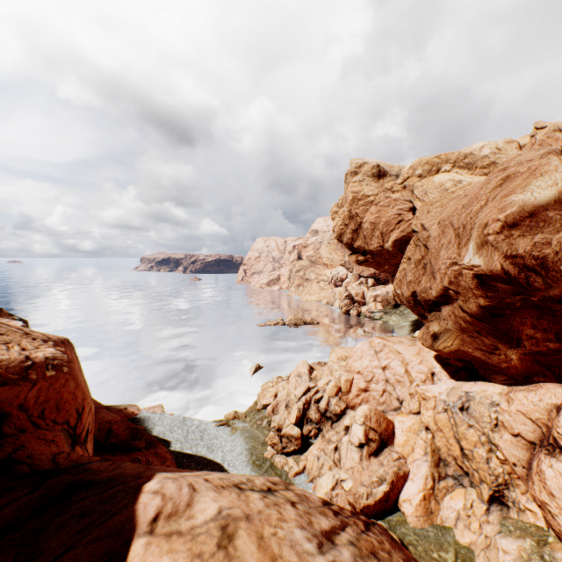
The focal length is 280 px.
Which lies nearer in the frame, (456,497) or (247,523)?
(247,523)

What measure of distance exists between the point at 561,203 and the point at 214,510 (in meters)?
19.5

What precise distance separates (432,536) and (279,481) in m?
20.2

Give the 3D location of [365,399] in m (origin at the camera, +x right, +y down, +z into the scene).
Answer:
(9.15, 12.75, 30.33)

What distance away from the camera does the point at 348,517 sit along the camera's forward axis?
6.38 metres

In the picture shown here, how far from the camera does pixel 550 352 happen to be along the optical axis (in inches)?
683

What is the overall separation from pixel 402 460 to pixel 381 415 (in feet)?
11.9

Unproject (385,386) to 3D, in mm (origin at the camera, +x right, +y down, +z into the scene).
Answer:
(10918, 11103, 29484)

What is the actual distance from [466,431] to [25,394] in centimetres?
2605

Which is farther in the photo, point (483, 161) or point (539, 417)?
point (483, 161)

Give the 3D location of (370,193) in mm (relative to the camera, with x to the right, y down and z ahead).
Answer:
(17822, -17471, 56188)

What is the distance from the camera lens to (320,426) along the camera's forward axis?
29812mm

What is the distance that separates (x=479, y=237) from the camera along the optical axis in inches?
645

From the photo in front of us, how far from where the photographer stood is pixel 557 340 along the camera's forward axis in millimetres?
16859

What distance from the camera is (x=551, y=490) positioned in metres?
14.7

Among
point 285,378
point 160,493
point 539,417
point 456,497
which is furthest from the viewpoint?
point 285,378

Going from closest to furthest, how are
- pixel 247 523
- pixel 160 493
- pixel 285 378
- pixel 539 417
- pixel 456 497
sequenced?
1. pixel 247 523
2. pixel 160 493
3. pixel 539 417
4. pixel 456 497
5. pixel 285 378

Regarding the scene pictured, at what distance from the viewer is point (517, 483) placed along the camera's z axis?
18.5m

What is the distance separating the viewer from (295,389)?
33406mm

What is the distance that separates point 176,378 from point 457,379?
38.3 m

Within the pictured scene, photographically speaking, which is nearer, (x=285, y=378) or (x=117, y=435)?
(x=117, y=435)

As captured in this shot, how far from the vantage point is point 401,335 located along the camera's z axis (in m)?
67.6

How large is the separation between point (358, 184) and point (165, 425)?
57358mm
